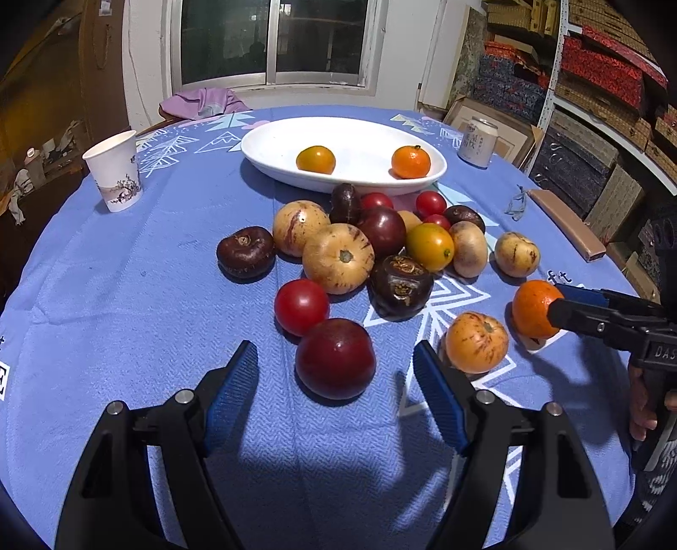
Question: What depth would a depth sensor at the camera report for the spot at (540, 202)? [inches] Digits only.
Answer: 12.6

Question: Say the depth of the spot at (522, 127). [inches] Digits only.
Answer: 33.8

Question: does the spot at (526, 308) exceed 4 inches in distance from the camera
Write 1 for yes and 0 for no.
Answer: 1

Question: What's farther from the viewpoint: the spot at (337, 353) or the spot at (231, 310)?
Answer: spot at (231, 310)

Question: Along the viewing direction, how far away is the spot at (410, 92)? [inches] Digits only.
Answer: 48.3

